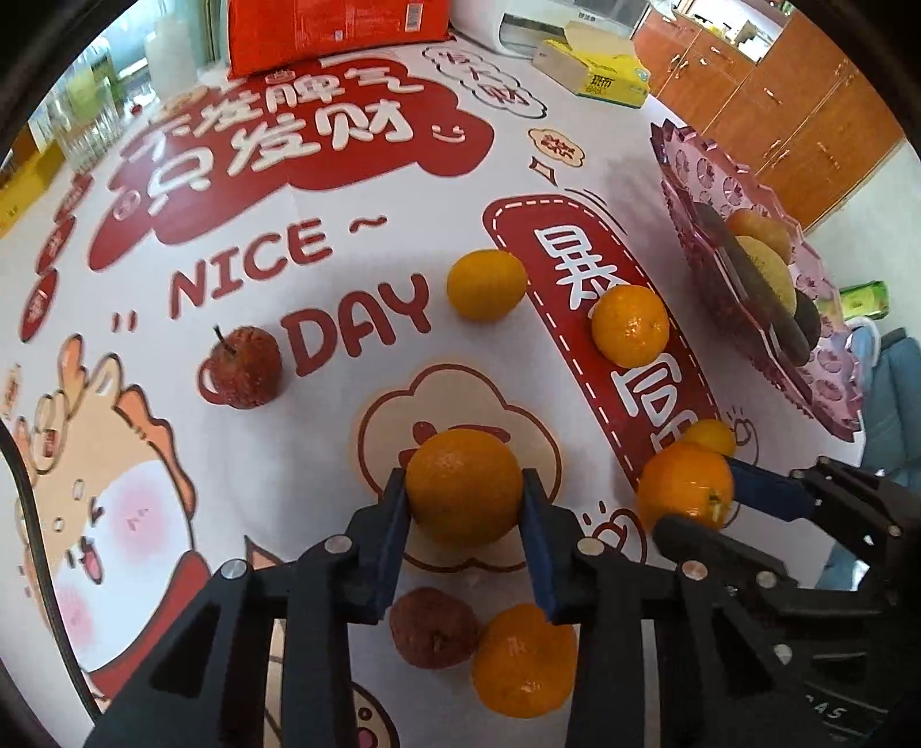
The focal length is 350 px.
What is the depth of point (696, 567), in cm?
6.3
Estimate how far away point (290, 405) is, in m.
0.133
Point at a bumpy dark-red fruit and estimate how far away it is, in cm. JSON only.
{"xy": [244, 365], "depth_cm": 11.0}
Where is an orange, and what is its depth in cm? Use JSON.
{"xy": [465, 484], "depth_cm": 10.0}
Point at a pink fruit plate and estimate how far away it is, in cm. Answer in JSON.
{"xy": [698, 172], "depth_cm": 21.2}
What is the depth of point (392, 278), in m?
0.160
